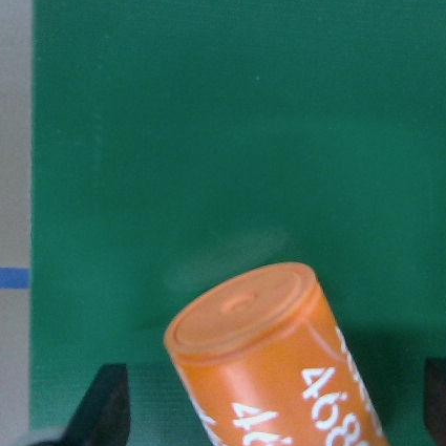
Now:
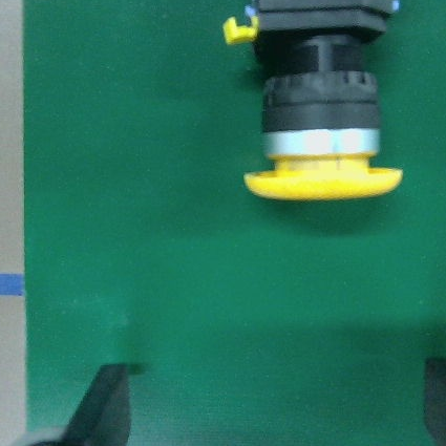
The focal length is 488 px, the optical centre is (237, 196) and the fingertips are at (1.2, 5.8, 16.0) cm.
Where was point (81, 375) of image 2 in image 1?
[81, 368]
